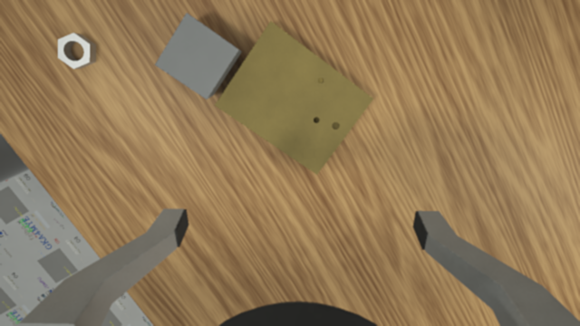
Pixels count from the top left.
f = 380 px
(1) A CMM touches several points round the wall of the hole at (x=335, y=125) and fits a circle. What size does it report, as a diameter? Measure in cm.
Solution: 0.7
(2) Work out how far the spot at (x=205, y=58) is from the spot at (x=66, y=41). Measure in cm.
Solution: 12.5
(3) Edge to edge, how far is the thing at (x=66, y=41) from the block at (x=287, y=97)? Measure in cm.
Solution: 11.1
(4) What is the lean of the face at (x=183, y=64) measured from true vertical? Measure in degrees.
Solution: 90
